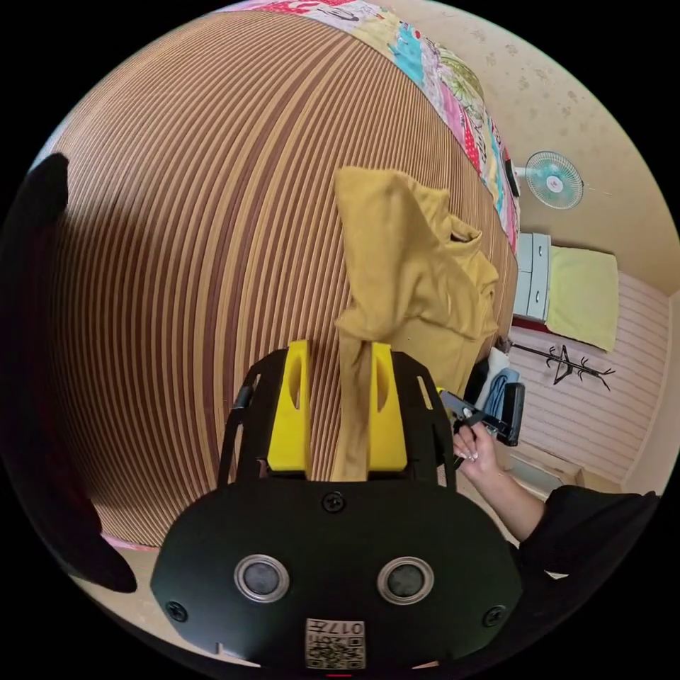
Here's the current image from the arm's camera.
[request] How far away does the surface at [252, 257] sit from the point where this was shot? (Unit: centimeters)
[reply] Around 16.5cm
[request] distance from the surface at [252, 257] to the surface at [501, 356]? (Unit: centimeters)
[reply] Around 94.7cm
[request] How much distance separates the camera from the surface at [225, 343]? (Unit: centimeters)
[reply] Around 17.3cm
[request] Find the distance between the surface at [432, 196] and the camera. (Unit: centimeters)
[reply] Around 26.6cm
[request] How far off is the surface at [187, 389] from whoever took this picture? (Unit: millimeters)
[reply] Around 161mm
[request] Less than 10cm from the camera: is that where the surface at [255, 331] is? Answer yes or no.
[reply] No
